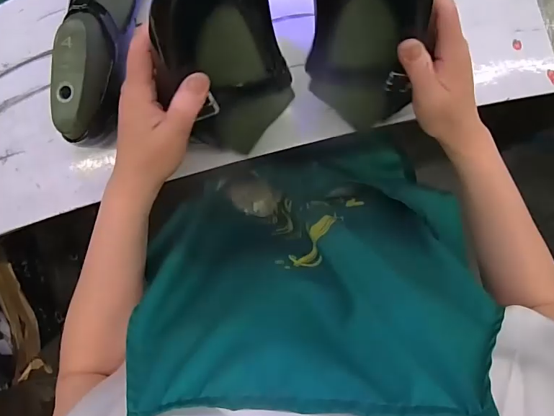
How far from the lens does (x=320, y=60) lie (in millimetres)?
292

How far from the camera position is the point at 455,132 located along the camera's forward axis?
320 millimetres

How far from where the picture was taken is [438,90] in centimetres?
29.3

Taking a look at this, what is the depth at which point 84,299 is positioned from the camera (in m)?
0.363

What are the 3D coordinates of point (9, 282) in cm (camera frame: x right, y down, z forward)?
(-46.6, 12.3, 65.9)

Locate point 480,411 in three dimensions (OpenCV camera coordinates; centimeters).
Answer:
(10.5, 10.3, 19.2)

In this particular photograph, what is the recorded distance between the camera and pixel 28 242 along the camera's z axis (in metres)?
0.787

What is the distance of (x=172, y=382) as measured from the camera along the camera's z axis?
0.780ft

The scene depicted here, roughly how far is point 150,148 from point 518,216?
11.74 inches

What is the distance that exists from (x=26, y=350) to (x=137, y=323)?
0.511m

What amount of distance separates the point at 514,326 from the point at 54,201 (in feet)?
1.390

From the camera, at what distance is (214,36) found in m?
0.255

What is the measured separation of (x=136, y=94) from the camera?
0.296 meters

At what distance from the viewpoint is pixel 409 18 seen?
25.5 cm

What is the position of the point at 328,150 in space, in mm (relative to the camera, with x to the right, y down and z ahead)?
(68, -75, 574)
